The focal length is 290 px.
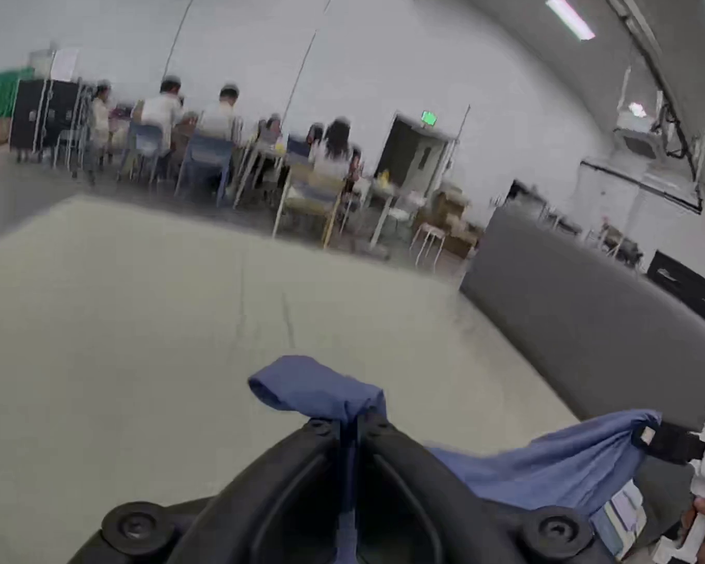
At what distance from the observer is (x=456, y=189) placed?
661.4 centimetres

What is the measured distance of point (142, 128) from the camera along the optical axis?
2239 mm

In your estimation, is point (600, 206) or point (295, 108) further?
point (600, 206)

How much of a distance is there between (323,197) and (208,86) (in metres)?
4.013

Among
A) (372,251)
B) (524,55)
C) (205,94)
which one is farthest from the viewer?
(524,55)

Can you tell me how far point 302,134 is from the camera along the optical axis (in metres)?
5.254

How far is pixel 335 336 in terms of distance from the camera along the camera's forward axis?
0.773 m

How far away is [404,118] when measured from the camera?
5.557 meters

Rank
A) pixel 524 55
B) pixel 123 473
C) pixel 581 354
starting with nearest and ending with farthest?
pixel 123 473, pixel 581 354, pixel 524 55

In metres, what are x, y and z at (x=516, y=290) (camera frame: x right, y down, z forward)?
(0.728, 0.036, 1.184)

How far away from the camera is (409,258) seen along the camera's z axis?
392.3 cm

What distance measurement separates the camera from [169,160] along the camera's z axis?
2.845m

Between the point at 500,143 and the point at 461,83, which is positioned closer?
the point at 461,83

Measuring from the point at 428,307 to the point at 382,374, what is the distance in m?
0.551

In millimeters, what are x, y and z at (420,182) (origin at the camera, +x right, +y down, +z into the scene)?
(1649, -2415, 6784)

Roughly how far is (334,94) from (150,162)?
370.7cm

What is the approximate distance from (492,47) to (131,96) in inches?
310.84

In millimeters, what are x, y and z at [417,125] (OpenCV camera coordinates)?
(1402, -3375, 5699)

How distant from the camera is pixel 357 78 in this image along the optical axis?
493.6cm

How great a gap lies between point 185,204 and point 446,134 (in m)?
5.583

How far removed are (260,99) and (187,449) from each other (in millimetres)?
5906

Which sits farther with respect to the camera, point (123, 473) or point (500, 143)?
point (500, 143)

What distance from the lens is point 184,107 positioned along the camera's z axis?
14.354 ft
